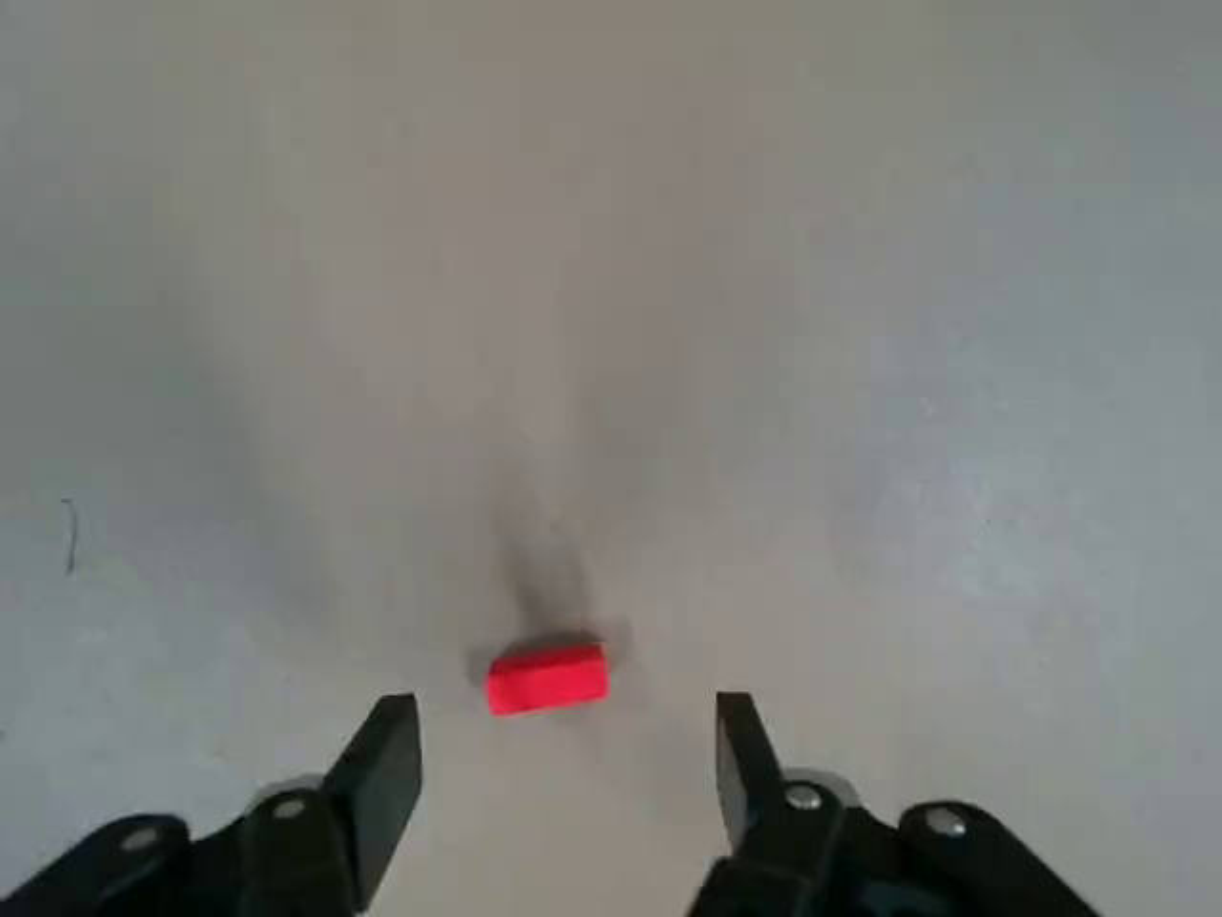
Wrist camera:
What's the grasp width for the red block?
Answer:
0.6 in
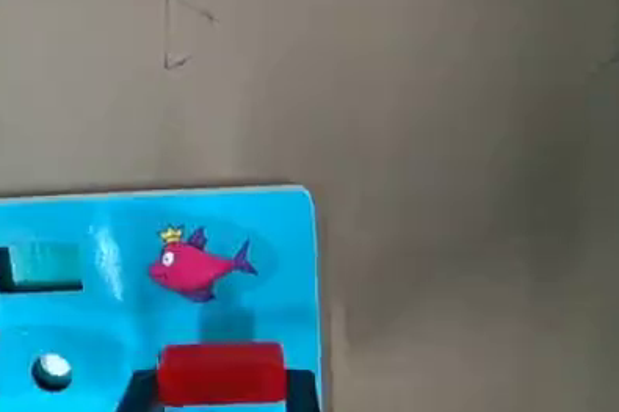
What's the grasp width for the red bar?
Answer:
0.6 in
